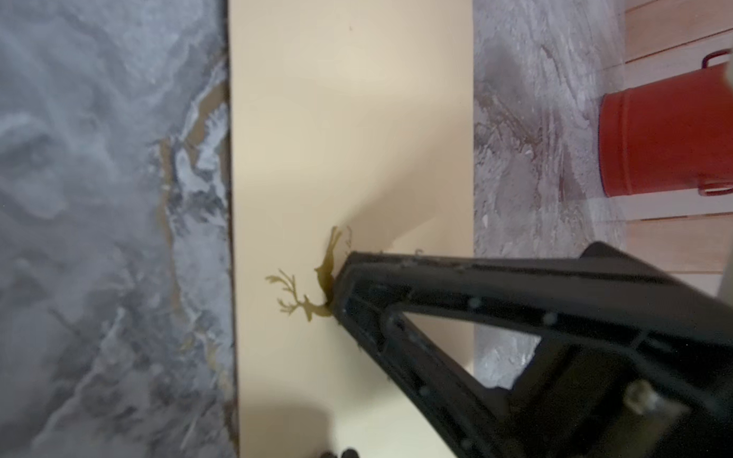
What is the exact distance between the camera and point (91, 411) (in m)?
0.054

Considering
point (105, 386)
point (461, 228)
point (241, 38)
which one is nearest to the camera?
point (105, 386)

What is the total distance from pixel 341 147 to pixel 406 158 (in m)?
0.030

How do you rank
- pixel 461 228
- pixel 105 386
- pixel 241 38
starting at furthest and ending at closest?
pixel 461 228 → pixel 241 38 → pixel 105 386

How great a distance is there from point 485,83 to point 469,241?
0.068 metres

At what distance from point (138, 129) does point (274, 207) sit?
0.100 ft

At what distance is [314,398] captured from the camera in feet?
0.294

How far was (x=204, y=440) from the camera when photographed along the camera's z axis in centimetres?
6.8

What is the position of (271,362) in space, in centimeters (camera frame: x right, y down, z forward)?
(-2.3, 3.0, 8.1)

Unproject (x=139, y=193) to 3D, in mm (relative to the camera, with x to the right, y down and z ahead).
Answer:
(-41, -6, 63)

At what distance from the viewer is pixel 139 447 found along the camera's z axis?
5.9cm

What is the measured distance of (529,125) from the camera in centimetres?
21.1

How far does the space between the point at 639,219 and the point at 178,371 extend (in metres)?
0.576

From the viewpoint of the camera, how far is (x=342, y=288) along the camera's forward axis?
88 millimetres

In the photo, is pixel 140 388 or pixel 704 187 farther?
pixel 704 187

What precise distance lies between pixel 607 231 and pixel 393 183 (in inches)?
13.16

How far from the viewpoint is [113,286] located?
0.058 meters

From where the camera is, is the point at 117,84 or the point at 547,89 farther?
the point at 547,89

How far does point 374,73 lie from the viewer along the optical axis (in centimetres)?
11.3

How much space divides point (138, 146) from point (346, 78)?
59 millimetres

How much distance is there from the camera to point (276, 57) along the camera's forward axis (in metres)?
0.087

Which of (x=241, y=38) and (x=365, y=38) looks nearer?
(x=241, y=38)

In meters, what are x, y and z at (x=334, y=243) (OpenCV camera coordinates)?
(-0.009, 0.004, 0.097)
